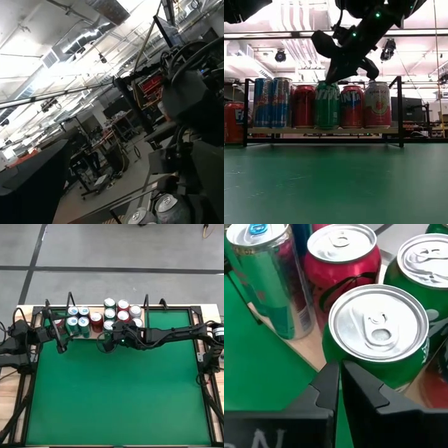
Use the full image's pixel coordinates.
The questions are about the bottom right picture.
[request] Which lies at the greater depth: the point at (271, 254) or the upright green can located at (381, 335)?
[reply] the point at (271, 254)
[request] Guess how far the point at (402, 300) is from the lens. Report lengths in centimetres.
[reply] 12.1 cm
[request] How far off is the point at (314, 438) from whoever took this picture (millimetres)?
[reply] 36 mm
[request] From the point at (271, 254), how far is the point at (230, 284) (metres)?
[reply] 0.286 m
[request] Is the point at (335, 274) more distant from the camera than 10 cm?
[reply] yes
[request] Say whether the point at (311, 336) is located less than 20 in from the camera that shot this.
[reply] yes
